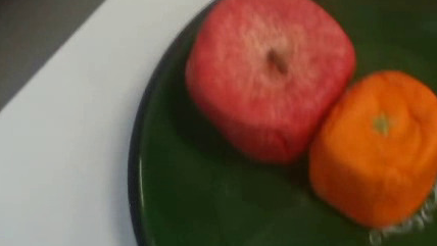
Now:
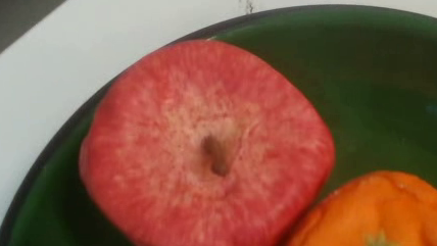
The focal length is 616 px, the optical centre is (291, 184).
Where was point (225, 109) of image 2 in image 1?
[280, 31]
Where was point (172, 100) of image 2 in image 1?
[245, 26]
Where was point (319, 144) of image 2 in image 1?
[345, 51]
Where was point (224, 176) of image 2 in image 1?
[284, 75]
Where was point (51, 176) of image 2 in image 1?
[163, 85]
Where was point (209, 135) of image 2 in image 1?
[271, 49]
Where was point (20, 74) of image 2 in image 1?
[120, 18]
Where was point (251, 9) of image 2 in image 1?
out of view
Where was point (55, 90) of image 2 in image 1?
[147, 28]
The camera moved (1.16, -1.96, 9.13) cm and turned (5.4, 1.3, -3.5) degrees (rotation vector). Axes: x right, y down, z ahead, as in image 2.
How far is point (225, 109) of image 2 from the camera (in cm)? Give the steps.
Match in image 1: (280, 31)
Lens distortion: small
With the camera's turn undone = (280, 31) rotated by (-5.4, -1.3, 3.5) degrees = (274, 91)
Shift in x = 274 − 225 = 49 px
Pixels from centre = 274 − 291 = -17 px
Depth = (focal length × move right − pixels from centre × move ahead) / shift = (616 × 1.16 − (-17) × 9.13) / 49 = (714.56 − (-155.21)) / 49 = 869.77 / 49 = 17.8 cm
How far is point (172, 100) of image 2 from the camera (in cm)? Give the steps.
Match in image 1: (245, 26)
Lens distortion: small
With the camera's turn undone = (245, 26) rotated by (-5.4, -1.3, 3.5) degrees = (240, 83)
Shift in x = 240 − 172 = 68 px
Pixels from centre = 240 − 291 = -51 px
Depth = (focal length × move right − pixels from centre × move ahead) / shift = (616 × 1.16 − (-51) × 9.13) / 68 = (714.56 − (-465.63)) / 68 = 1180.19 / 68 = 17.4 cm
